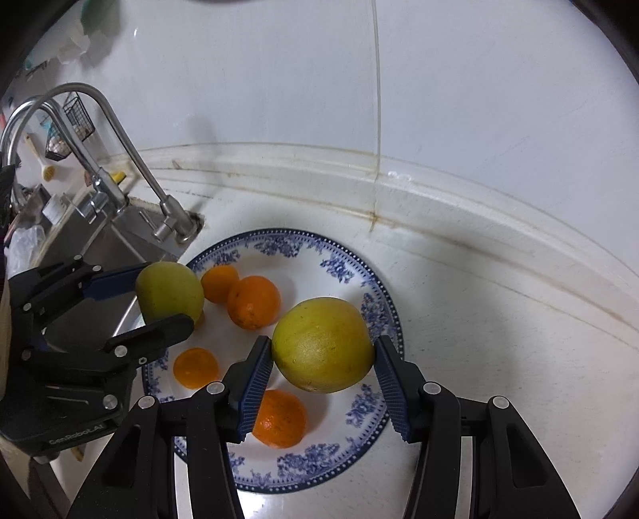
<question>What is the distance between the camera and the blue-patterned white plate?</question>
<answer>8.0 inches</answer>
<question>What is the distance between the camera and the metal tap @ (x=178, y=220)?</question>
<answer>10.0 inches</answer>
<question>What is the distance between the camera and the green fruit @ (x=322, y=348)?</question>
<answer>4.0 inches</answer>
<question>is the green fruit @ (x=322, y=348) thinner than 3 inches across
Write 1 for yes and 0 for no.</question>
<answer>1</answer>
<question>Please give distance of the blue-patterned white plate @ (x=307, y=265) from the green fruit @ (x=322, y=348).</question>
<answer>4.3 inches</answer>
